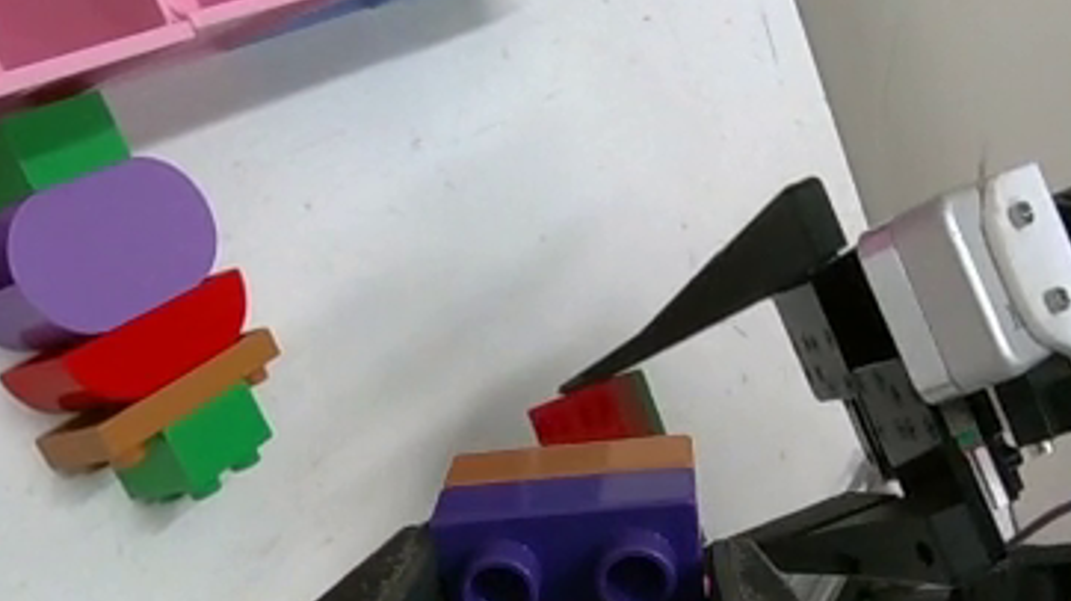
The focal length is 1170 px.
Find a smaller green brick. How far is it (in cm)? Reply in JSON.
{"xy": [184, 463], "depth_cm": 31.6}
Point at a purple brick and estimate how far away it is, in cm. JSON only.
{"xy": [572, 581], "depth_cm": 13.8}
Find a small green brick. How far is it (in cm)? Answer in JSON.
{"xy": [45, 146], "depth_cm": 29.4}
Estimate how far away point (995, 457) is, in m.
0.307
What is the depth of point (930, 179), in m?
0.873
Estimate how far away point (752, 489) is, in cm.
63.4
